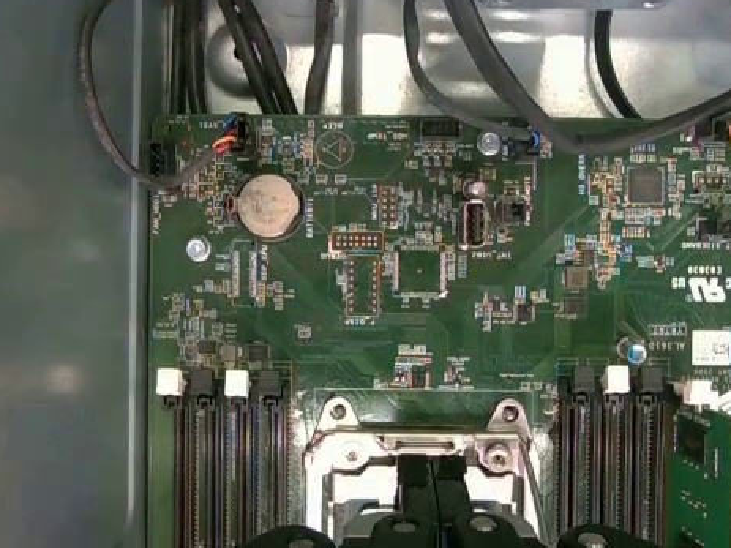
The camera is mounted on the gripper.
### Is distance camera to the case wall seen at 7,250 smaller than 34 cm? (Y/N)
Y

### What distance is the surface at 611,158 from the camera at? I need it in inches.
7.9 in

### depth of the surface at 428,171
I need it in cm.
20.2 cm

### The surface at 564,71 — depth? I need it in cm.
21.2 cm

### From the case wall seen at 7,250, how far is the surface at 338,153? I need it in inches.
4.0 in

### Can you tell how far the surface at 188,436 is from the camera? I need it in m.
0.205 m

